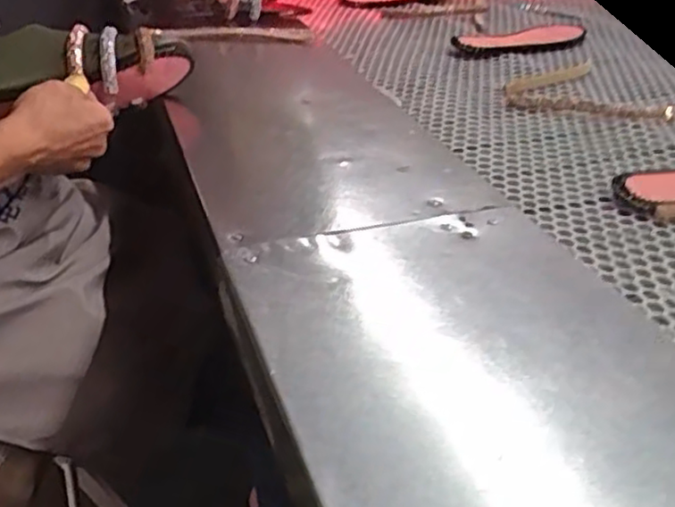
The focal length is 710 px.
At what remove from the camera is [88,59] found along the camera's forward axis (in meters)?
0.709

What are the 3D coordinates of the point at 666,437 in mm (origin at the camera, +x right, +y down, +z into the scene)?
(159, 89, 341)

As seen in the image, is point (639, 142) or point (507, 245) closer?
point (507, 245)

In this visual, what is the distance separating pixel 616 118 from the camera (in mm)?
745

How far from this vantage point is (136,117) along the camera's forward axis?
801mm

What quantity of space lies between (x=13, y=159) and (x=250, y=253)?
0.710ft

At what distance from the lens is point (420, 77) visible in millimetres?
862

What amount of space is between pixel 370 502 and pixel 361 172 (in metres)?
0.344

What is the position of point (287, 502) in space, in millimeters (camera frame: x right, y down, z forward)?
(-85, 429, 1218)

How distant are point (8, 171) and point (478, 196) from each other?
1.226ft

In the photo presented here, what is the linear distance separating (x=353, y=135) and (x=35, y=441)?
0.409 metres

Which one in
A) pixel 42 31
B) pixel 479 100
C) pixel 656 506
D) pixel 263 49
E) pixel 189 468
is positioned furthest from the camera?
pixel 189 468

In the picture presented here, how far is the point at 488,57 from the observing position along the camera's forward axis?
3.076ft

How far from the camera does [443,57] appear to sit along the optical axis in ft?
2.997

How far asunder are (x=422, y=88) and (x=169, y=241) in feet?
1.264

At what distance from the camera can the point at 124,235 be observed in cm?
95.4

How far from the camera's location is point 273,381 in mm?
385

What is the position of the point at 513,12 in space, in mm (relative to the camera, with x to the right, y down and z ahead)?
(283, -386, 1134)

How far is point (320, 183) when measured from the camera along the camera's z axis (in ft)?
1.897

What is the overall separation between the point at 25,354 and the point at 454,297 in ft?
1.283

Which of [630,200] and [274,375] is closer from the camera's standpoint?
[274,375]

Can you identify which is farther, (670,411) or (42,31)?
(42,31)

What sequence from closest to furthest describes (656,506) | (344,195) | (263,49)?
(656,506) → (344,195) → (263,49)
